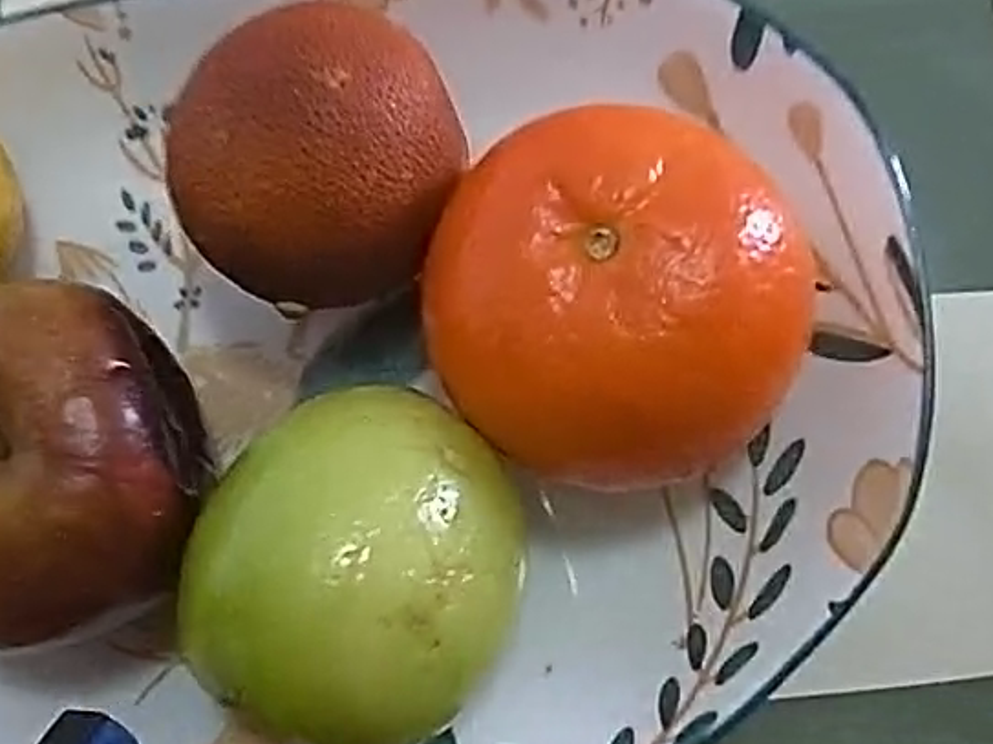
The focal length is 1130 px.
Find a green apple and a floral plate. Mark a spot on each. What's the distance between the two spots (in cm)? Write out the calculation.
Green apple: at (359, 552), depth ≈ 15.5 cm
Floral plate: at (664, 609), depth ≈ 19.4 cm
Offset across the image ≈ 4.8 cm
Depth offset = 19.4 - 15.5 = 3.9 cm
Total distance = √(offset across the image² + depth offset²) = √(4.8² + 3.9²) = 6.2 cm
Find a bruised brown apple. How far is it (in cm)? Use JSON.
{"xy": [44, 452], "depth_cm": 15.9}
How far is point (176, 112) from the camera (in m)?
0.18
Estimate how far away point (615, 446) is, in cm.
16.8
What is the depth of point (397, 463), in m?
0.16
